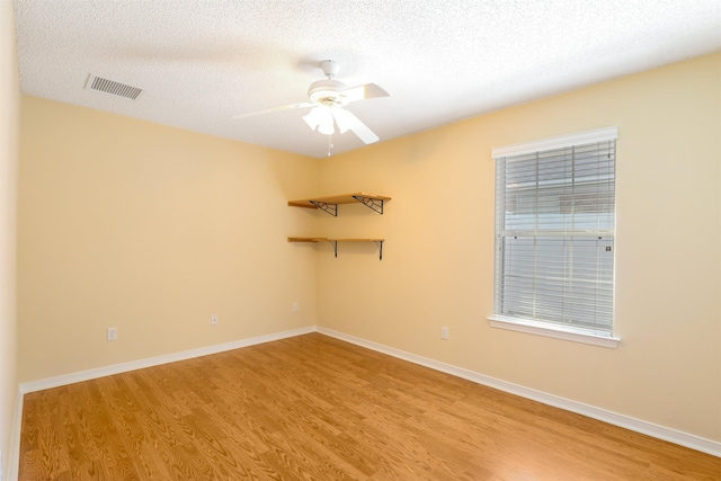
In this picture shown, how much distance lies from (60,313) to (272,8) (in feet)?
9.91

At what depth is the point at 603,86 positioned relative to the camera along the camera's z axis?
2562 mm

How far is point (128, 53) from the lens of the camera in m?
2.22

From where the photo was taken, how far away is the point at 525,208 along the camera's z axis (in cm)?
301

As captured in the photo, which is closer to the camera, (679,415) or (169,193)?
(679,415)

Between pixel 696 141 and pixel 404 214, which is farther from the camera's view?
pixel 404 214

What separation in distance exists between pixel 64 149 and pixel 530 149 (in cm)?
391

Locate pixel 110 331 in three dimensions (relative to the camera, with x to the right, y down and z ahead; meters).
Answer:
(-2.30, 0.84, 3.30)

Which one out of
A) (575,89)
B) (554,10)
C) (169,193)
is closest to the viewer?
(554,10)

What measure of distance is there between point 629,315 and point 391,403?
1802 millimetres

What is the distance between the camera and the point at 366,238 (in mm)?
4266

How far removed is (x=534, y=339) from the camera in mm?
2889

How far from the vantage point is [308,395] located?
2.93 m

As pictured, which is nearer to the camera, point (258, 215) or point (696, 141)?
point (696, 141)

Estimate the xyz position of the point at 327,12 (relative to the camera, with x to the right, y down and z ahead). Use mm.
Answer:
(-169, -1160, 1826)

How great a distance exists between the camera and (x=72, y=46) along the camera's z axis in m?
2.15

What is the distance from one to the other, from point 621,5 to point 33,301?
4.41 m

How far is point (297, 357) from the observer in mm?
3854

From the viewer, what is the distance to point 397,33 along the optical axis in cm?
200

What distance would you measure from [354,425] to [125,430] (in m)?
1.51

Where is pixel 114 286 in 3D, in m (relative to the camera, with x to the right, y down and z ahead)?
(-2.28, 0.43, 3.31)

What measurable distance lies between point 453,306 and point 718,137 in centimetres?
219

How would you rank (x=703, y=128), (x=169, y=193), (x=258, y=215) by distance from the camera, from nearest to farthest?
1. (x=703, y=128)
2. (x=169, y=193)
3. (x=258, y=215)
